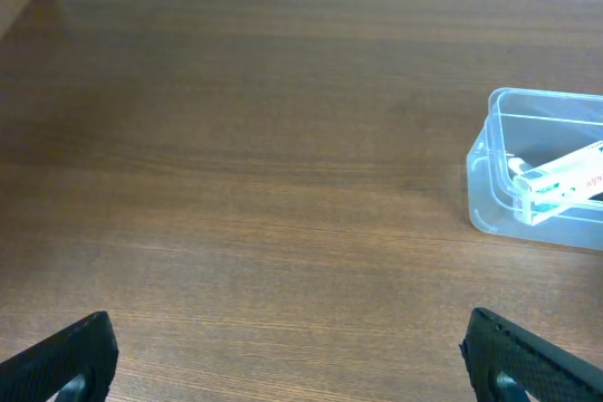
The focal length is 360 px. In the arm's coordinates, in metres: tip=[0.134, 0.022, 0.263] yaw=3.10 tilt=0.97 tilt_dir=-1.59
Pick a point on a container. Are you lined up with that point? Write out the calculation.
Container: pixel (544, 123)
Spot straight below the gripper: (299, 382)
Gap right in the image ≈ 0.266 m
Gap up in the image ≈ 0.248 m
Image right, in the arm's axes = (cos(yaw), sin(yaw)) = (cos(3.10), sin(3.10)) = (-0.999, 0.042)
Image up, in the arm's axes = (-sin(yaw), cos(yaw)) = (-0.042, -0.999)
Move = gap right · image right + gap up · image up = 0.266 · (-0.999, 0.042) + 0.248 · (-0.042, -0.999) = (-0.276, -0.237) m
Target = tip + move = (0.134, 0.022) + (-0.276, -0.237) = (-0.142, -0.215) m
Length of the move = √((-0.276)² + (-0.237)²) = 0.364 m
Lined up (within 0.02 m)? 0.364 ≥ 0.02, so no
